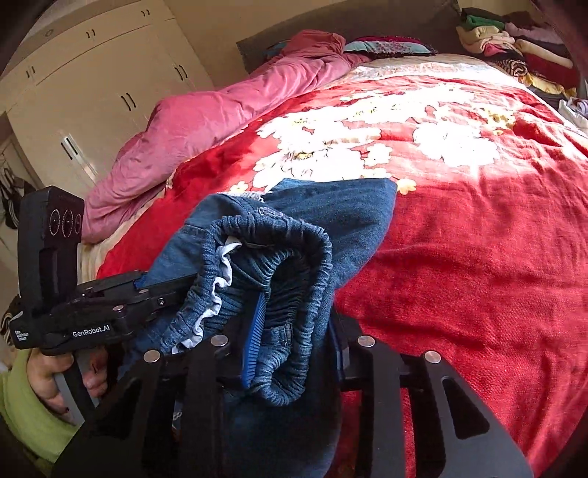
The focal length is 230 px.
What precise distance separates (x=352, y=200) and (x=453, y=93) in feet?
1.31

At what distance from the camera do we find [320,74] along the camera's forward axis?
74.9cm

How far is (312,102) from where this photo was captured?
46.0 cm

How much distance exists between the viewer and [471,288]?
9.8 centimetres

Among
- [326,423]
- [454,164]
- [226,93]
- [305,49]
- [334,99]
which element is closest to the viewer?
[326,423]

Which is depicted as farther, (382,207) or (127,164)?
(127,164)

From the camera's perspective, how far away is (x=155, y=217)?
0.35 meters

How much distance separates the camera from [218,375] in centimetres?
6.1

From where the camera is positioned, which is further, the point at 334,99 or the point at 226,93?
the point at 226,93

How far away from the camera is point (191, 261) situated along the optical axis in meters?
0.16

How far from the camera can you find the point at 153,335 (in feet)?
0.43

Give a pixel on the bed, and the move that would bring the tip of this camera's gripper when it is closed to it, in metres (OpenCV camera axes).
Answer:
[478,239], offset (0.123, -0.038, -0.017)

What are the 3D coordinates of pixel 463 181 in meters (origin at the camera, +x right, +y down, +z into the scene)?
(0.153, -0.054, 0.154)

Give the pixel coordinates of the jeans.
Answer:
(331, 213)

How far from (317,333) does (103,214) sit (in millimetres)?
663

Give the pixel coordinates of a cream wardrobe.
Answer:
[92, 92]

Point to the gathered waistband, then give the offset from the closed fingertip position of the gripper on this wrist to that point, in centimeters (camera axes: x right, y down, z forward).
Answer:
(294, 294), offset (0.0, -1.1, -2.4)

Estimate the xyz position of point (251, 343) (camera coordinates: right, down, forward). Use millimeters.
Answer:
(-15, 38, 78)

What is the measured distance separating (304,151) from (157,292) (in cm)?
23.8

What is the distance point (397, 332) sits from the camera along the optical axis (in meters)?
0.11

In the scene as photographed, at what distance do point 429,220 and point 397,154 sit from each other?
10.2 centimetres
